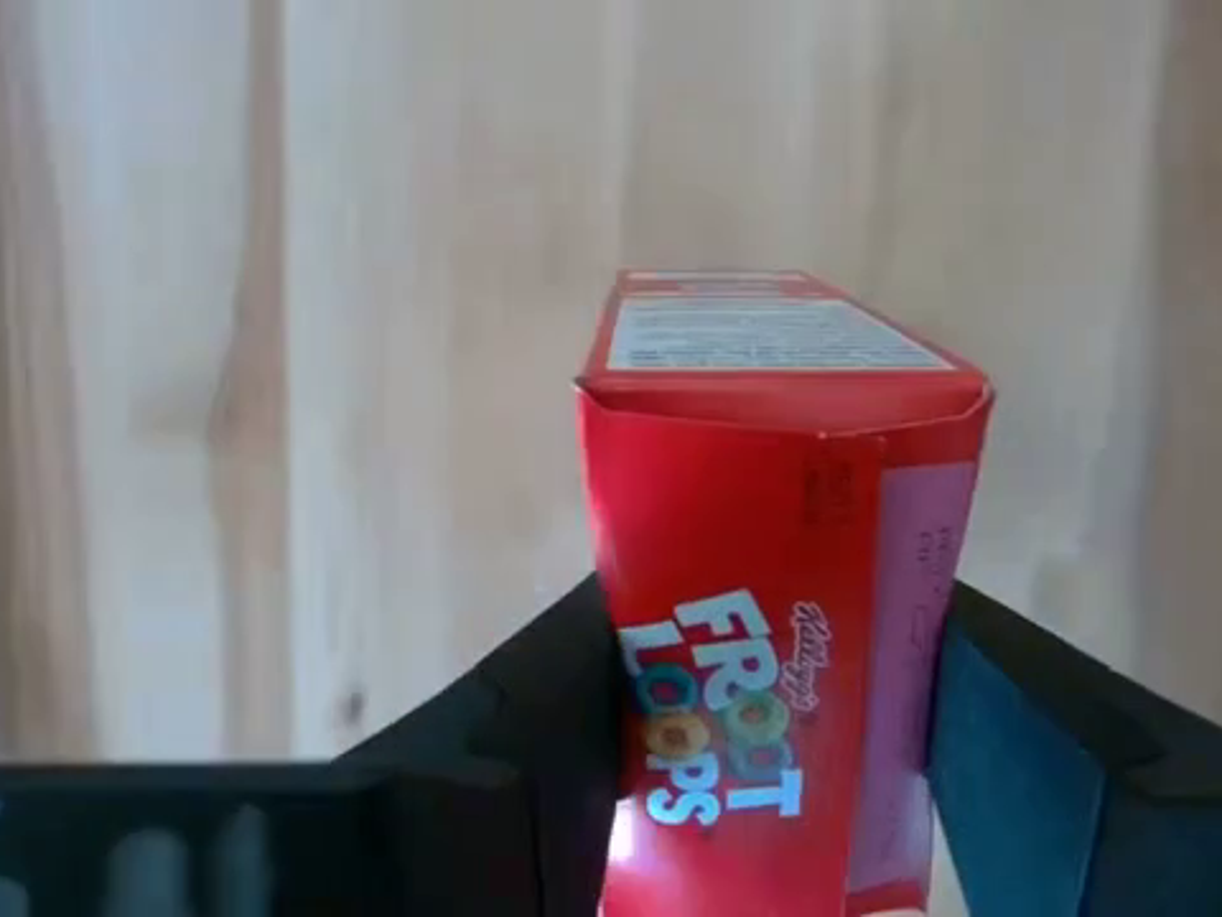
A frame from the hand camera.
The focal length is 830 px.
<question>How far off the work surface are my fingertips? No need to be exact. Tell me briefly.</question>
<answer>The tips are 12cm up.</answer>
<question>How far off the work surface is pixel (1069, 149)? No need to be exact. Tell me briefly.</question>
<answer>Its height is 0cm.</answer>
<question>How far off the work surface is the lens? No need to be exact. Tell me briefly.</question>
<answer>The camera is at 22cm.</answer>
